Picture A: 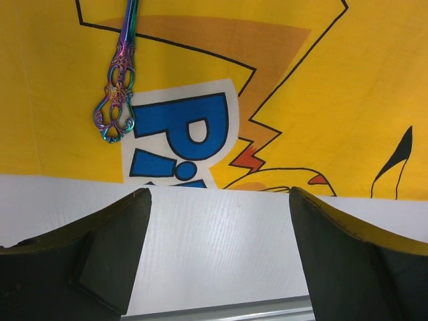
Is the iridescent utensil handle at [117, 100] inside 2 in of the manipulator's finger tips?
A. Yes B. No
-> B
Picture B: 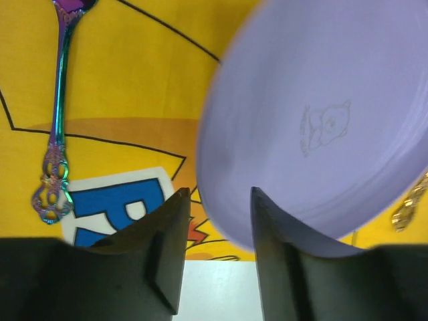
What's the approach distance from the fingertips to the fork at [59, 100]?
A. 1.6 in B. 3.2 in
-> A
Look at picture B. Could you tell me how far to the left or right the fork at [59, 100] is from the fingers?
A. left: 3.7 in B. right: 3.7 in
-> A
